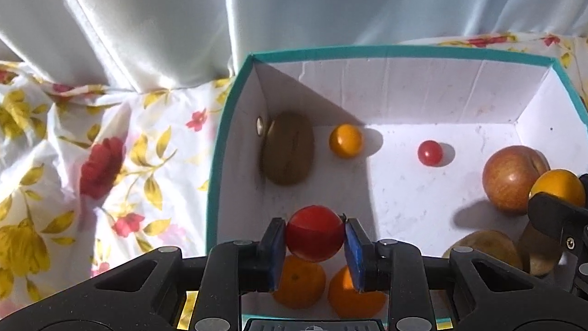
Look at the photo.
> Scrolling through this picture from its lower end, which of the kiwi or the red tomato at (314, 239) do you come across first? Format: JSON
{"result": "the red tomato"}
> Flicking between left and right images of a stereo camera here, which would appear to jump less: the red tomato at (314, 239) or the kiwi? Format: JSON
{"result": "the kiwi"}
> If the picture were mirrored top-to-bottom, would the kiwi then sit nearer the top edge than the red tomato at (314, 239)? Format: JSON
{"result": "no"}
